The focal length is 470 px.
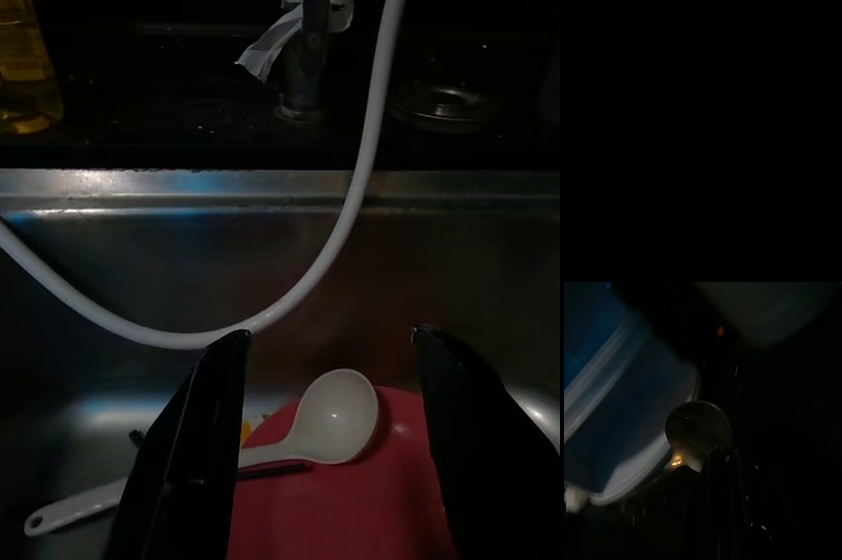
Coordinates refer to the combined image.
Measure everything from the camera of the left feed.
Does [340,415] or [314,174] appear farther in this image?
[340,415]

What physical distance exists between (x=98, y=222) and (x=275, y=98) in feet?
0.49

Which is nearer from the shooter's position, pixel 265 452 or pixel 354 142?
pixel 354 142

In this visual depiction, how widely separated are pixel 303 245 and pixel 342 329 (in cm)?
8.0

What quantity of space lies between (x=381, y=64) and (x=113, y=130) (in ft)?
0.57

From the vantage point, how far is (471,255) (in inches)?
12.17

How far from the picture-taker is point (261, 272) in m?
0.31

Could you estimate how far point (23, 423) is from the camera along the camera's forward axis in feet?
1.14

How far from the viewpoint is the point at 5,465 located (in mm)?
337

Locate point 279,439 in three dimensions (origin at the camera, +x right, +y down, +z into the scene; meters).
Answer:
(0.000, 0.120, 0.356)

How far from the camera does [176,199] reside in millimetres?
289

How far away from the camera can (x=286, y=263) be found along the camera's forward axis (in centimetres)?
31.0

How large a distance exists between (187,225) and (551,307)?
0.829ft

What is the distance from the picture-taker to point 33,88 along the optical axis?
0.29 m

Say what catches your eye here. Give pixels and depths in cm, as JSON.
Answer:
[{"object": "white ladle", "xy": [304, 426], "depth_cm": 35.0}]

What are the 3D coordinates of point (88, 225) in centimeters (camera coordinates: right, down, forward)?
(-11.6, -3.3, 28.7)

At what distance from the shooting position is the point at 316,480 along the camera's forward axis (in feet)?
1.10
